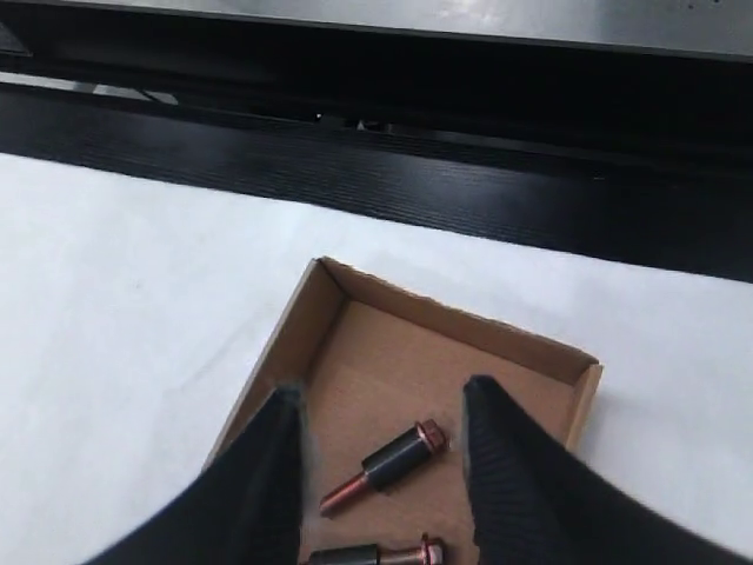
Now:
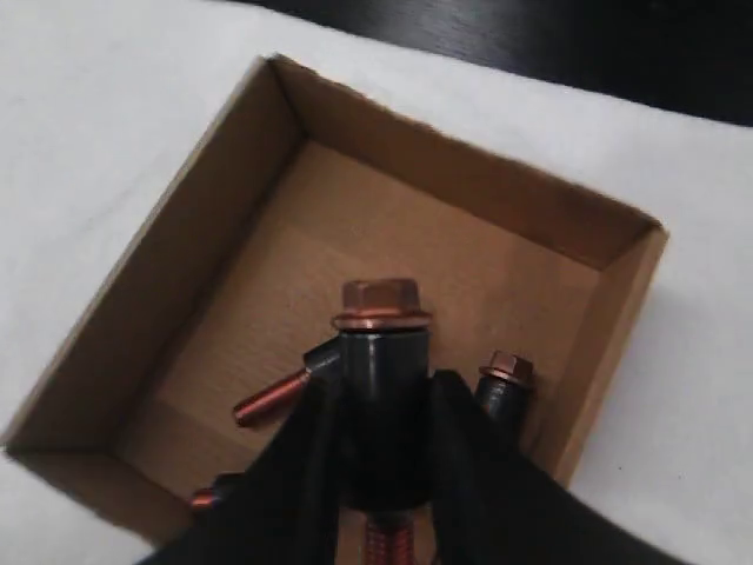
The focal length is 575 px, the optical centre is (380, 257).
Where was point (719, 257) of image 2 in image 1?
[657, 376]
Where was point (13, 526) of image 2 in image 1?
out of view
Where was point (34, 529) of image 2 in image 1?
out of view
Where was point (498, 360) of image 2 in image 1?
hidden
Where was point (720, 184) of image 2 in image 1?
[654, 313]
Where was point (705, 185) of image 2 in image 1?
[641, 315]
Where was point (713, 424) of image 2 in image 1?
hidden
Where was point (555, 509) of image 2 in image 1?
on the gripper
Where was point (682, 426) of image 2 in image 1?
hidden
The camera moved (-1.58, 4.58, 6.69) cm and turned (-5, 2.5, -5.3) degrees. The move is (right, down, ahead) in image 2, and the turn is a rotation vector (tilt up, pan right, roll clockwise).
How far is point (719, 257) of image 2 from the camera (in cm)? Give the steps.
Match in image 1: (657, 376)
Lens distortion: small
With the camera's turn undone = (657, 376) rotated by (5, -2.5, 5.3) degrees = (613, 346)
Parallax in x = 613 - 719 = -106 px
Pixels from centre = 613 - 380 = 233 px
Depth = (focal length * move right - pixels from centre * move ahead) / parallax = (575 * (-1.58) - 233 * 6.69) / (-106) = (-908.5 - 1558.77) / (-106) = -2467.27 / (-106) = 23.3 cm
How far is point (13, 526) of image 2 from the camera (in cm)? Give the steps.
Match in image 1: out of view, so can't triangulate
Depth by eye ~ 21.9 cm
